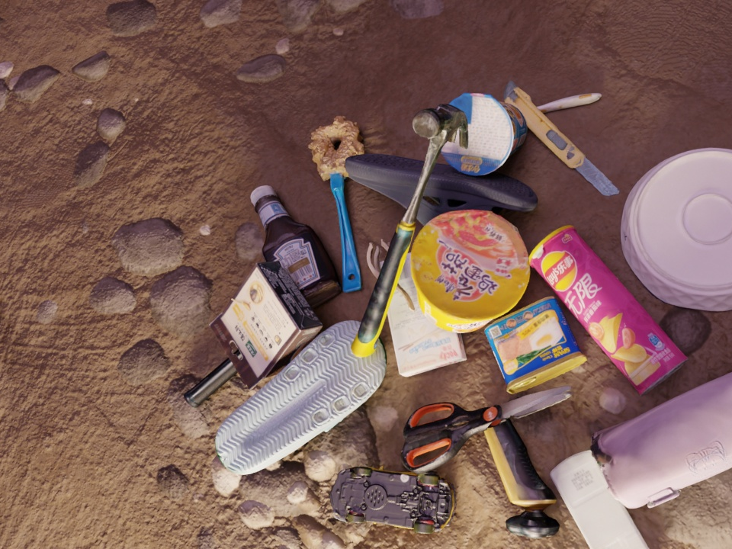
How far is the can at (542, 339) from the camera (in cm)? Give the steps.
Edges: (496, 363), (570, 328)
Actual size across the view ≈ 9.8 cm
Size in the image = √((570 − 496)² + (363 − 328)²) = 82 px
Focal length ≈ 700 px
Distance = focal length × actual size ÷ size in the image = 700 × 9.8 ÷ 82 = 83.7 cm
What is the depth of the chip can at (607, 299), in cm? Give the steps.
Edges: (544, 238), (665, 378)
Actual size across the view ≈ 21.8 cm
Size in the image = √((665 − 544)² + (378 − 238)²) = 185 px
Distance = focal length × actual size ÷ size in the image = 700 × 21.8 ÷ 185 = 82.5 cm
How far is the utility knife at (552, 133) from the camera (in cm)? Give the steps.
Edges: (506, 87), (609, 196)
Actual size across the view ≈ 19.6 cm
Size in the image = √((609 − 506)² + (196 − 87)²) = 150 px
Distance = focal length × actual size ÷ size in the image = 700 × 19.6 ÷ 150 = 91.5 cm
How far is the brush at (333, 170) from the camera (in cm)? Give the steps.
Edges: (322, 125), (360, 289)
Actual size across the view ≈ 23.4 cm
Size in the image = √((360 − 322)² + (289 − 125)²) = 168 px
Distance = focal length × actual size ÷ size in the image = 700 × 23.4 ÷ 168 = 97.5 cm
